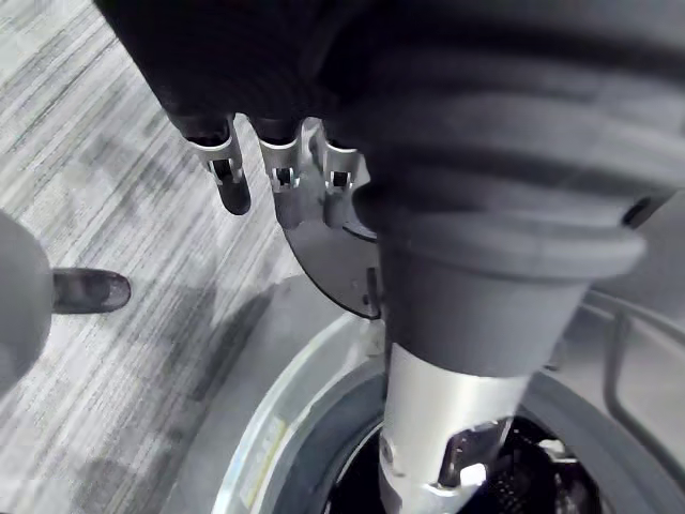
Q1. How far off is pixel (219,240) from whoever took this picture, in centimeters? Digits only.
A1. 58.1

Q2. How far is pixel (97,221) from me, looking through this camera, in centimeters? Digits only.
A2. 48.8

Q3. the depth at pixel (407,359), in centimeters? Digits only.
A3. 7.1

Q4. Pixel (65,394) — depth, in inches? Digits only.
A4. 17.7

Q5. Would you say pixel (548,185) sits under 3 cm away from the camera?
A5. no

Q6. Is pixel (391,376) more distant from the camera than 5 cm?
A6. yes

